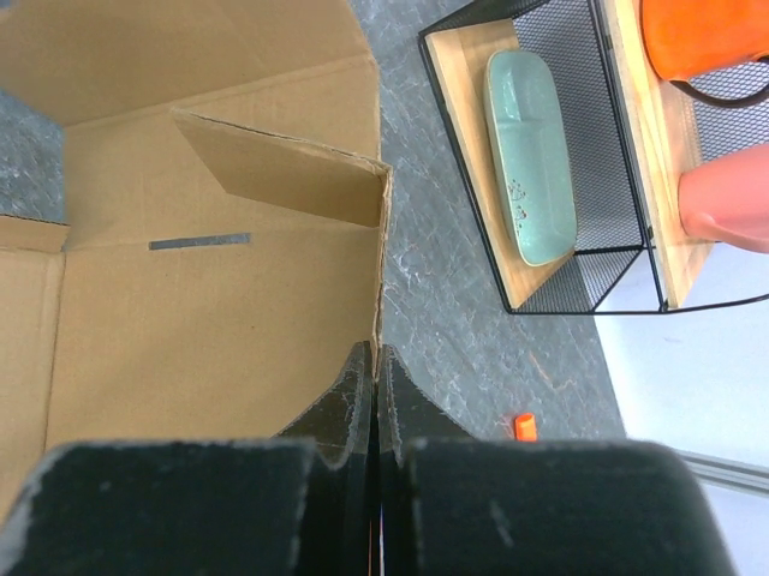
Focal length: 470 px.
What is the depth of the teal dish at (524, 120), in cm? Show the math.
True size: about 21.8 cm
Edges: (513, 50), (547, 261)
Size in the image = sqrt((547 - 513)^2 + (261 - 50)^2) = 214 px
Distance from the camera = focal length * true size / size in the image = 470 * 21.8 / 214 = 47.9 cm
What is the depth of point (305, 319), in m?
0.178
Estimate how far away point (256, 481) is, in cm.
3.2
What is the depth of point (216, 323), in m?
0.192
